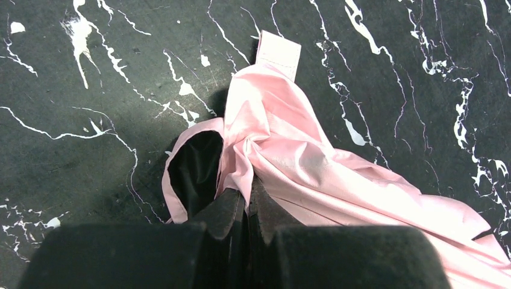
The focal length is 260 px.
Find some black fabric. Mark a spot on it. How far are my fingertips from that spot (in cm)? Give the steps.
Where the fingertips would meet: pixel (246, 178), depth ≈ 14.9 cm
Black fabric: pixel (194, 164), depth ≈ 13.3 cm
Ahead = object depth − fingertip depth = 13.3 − 14.9 = -1.6 cm
Right of the fingertips ≈ -2.6 cm
Down from the fingertips ≈ -0.9 cm
Total distance = √(ahead² + right² + down²) = √((-1.6)² + (-2.6)² + (-0.9)²) = 3.2 cm
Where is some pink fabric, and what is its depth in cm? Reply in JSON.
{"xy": [334, 189], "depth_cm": 11.6}
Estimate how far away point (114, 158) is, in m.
0.140
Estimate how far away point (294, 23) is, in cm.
17.7
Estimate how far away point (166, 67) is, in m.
0.148
